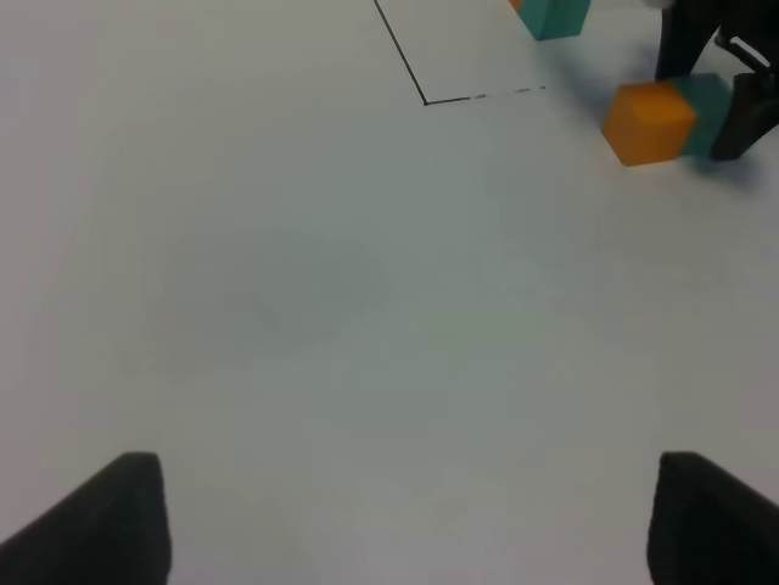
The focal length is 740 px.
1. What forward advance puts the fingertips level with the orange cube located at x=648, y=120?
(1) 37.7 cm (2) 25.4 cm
(1)
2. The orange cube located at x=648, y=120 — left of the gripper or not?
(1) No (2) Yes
(1)
